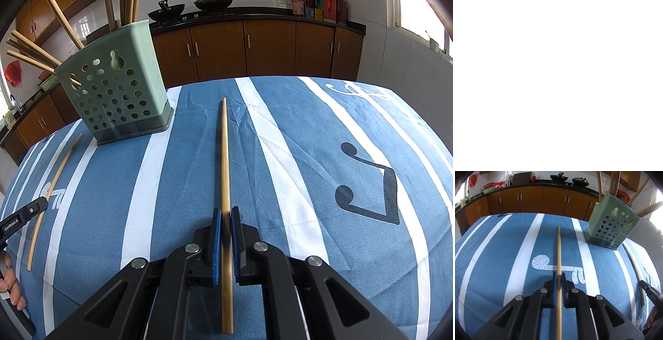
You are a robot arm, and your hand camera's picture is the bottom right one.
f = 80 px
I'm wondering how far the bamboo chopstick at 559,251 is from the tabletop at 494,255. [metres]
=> Roughly 0.143 metres.
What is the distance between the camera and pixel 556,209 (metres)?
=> Close to 1.171 metres.
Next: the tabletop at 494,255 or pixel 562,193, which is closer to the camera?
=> The nearer one is the tabletop at 494,255.
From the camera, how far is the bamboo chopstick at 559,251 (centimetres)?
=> Close to 16.2 centimetres.
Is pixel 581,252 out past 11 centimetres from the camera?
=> yes
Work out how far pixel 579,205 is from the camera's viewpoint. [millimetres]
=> 1094 millimetres, roughly.
